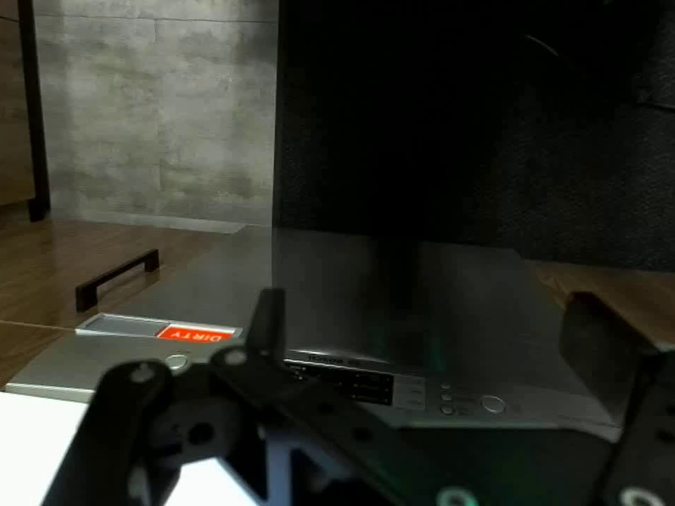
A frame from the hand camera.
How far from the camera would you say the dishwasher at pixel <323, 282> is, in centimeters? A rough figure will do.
79 centimeters or so.
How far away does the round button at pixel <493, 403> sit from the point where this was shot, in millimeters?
Estimated at 459 millimeters.
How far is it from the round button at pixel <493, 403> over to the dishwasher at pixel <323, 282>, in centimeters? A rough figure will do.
About 37 centimeters, straight-line.
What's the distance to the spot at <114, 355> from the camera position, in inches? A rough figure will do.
Around 20 inches.
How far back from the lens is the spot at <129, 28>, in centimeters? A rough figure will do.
The spot at <129, 28> sits about 111 centimeters away.
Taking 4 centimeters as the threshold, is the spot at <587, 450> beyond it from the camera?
yes
